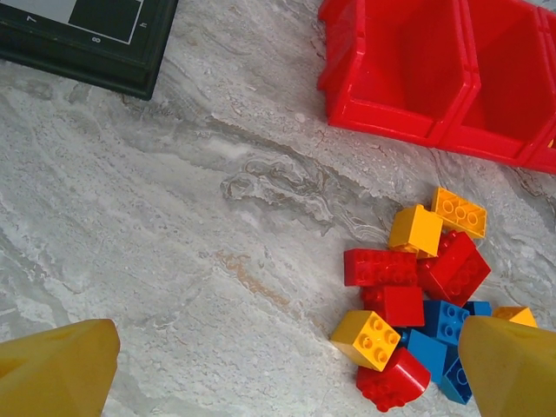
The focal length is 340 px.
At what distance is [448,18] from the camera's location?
33.3 cm

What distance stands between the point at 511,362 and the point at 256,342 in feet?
0.707

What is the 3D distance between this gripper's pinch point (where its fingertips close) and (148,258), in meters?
0.189

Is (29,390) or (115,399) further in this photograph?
(115,399)

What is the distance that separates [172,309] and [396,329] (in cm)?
18.1

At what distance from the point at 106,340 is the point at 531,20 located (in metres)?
0.502

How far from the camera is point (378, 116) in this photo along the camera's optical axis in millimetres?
312

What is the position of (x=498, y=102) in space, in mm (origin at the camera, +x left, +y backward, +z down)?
(-261, -407, -129)

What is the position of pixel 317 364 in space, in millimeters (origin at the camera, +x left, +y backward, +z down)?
(-29, -276, 126)

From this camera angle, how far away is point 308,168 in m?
0.320

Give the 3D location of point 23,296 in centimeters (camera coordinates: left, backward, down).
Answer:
(17.0, -22.1, 5.8)

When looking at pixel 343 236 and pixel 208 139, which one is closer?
pixel 208 139

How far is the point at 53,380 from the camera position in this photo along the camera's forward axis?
6.9 cm

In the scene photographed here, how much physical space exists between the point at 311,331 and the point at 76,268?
7.23 inches

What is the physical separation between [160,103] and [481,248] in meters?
0.356

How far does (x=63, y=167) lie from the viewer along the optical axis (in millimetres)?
249

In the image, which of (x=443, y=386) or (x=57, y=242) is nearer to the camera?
(x=57, y=242)

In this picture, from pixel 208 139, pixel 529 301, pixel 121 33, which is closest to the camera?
pixel 121 33

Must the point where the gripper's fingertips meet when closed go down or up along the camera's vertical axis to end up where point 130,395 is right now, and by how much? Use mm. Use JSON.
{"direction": "down", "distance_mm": 91}

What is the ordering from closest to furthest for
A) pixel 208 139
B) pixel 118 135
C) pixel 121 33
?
1. pixel 121 33
2. pixel 118 135
3. pixel 208 139

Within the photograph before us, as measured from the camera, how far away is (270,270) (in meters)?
0.282

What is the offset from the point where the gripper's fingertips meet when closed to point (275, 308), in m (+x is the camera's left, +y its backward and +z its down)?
(0.006, -0.183, 0.046)

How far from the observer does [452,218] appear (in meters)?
0.340

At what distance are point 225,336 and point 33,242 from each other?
0.149 meters

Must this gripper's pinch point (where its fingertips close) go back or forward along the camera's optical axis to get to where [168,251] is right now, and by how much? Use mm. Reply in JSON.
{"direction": "forward", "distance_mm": 166}

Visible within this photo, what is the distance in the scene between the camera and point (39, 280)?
8.91 inches

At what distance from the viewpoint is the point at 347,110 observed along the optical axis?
0.302m
